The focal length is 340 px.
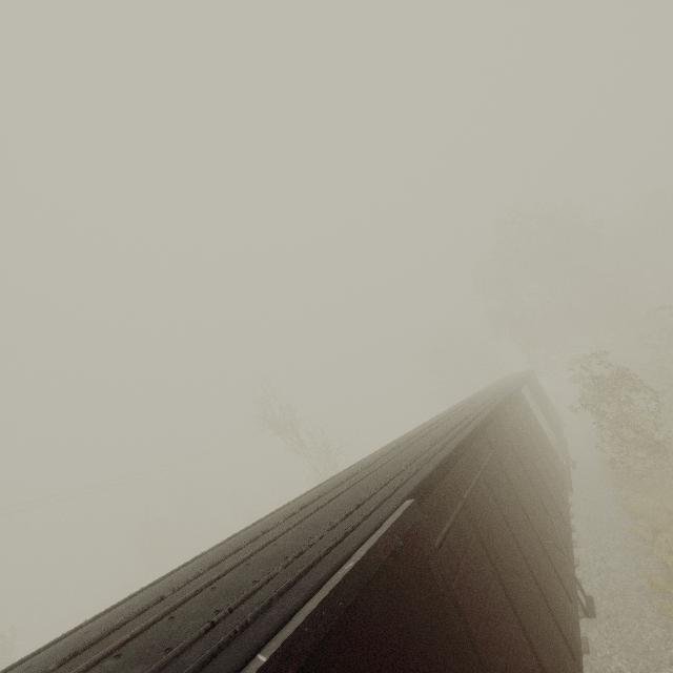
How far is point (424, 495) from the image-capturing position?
3826 mm

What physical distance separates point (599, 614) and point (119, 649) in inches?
390

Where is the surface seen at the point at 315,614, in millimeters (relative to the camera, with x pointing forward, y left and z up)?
(1986, 121, -1642)

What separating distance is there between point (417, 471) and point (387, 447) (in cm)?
298

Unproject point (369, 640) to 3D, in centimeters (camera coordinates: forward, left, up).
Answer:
(236, -23, -213)

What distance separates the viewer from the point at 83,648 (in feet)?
7.14

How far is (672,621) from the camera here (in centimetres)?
684

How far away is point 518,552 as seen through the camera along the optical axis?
17.5 feet

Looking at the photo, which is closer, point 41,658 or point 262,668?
point 262,668

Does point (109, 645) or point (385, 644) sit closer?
point (109, 645)

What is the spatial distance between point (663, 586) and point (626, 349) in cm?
2589

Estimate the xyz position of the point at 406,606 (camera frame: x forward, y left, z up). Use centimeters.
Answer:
(280, -58, -224)

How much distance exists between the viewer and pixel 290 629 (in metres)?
1.87

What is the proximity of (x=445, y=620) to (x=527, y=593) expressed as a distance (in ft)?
8.81

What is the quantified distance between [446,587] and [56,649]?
10.8ft

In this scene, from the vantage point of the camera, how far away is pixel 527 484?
7.69 meters

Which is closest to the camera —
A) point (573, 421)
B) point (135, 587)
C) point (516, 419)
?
point (516, 419)

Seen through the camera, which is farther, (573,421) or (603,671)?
(573,421)

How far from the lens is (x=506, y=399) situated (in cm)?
1038

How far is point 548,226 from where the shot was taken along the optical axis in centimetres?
3062

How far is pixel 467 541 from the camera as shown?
13.8 feet

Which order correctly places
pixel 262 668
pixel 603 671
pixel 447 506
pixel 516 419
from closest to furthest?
pixel 262 668, pixel 447 506, pixel 603 671, pixel 516 419
